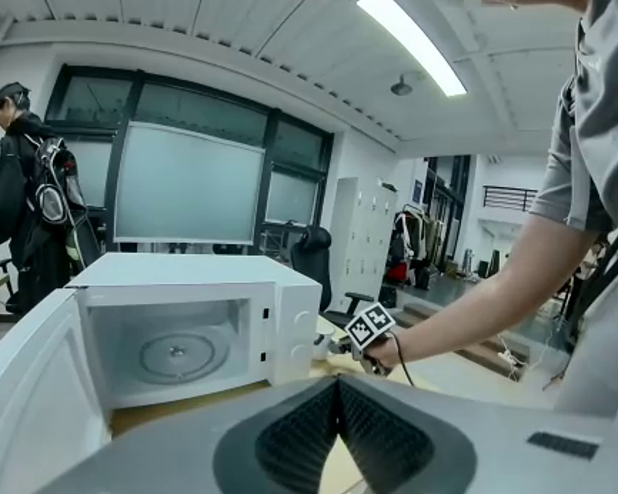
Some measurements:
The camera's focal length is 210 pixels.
depth of the spot at pixel (348, 209) (centimetres): 282
depth of the spot at pixel (331, 100) (centimetres): 266
the spot at pixel (341, 82) depth value (centimetres): 231
viewer distance to the spot at pixel (259, 234) (centimetres): 292
the spot at pixel (257, 371) z-depth (centimetres): 44
measured distance the spot at pixel (348, 209) to the spot at pixel (341, 82) (centimetres): 161
direct distance the spot at pixel (331, 100)–the spot at pixel (259, 234) (centimetres): 207
3D distance between the spot at pixel (508, 203) and the spot at pixel (274, 180) (centimetres): 607
